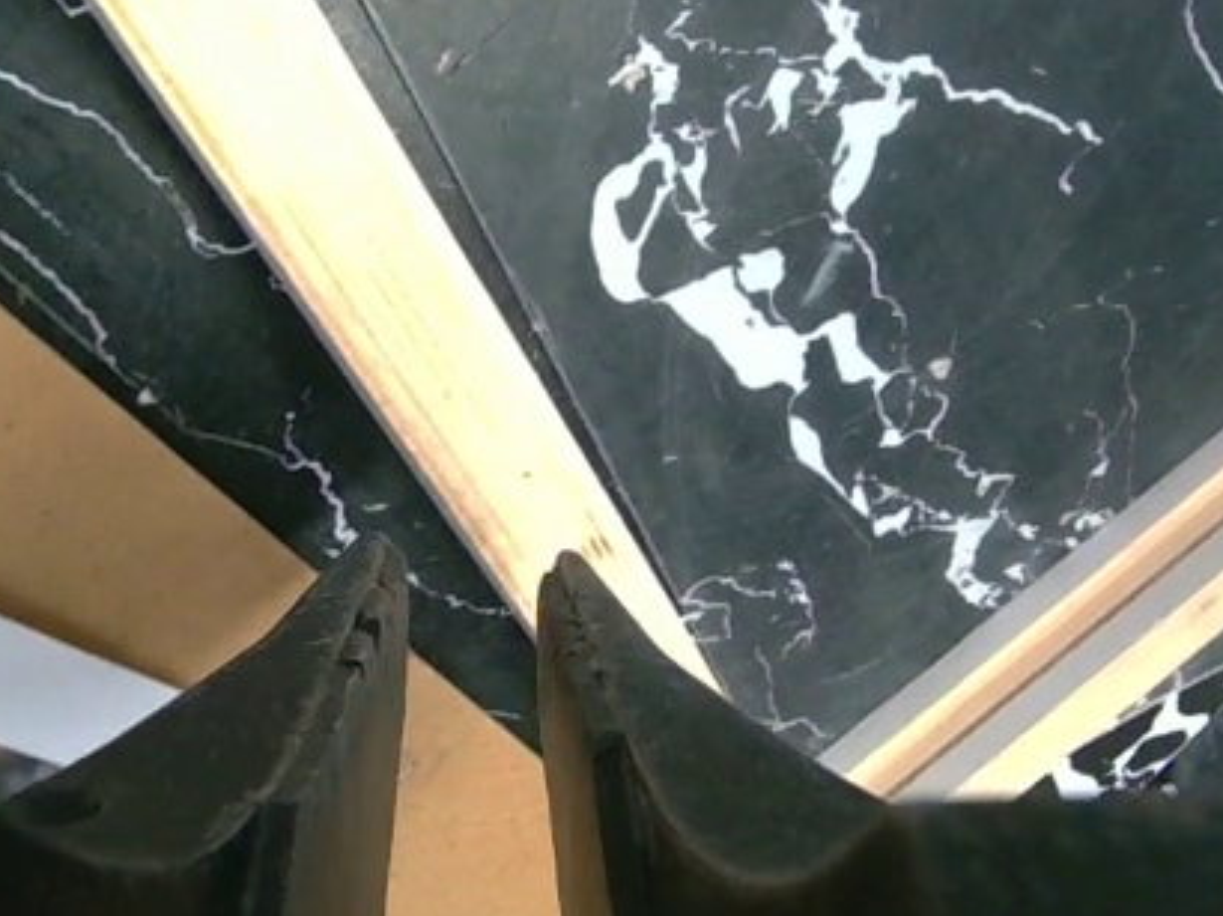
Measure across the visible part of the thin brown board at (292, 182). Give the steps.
True size ≈ 2.0 cm
Edge pixels: (243, 217), (383, 120)
Size in pixels = sqrt((383 - 243)^2 + (217 - 120)^2) = 170 px
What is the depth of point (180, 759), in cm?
8.4
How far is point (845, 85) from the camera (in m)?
0.18
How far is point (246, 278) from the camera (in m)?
0.16
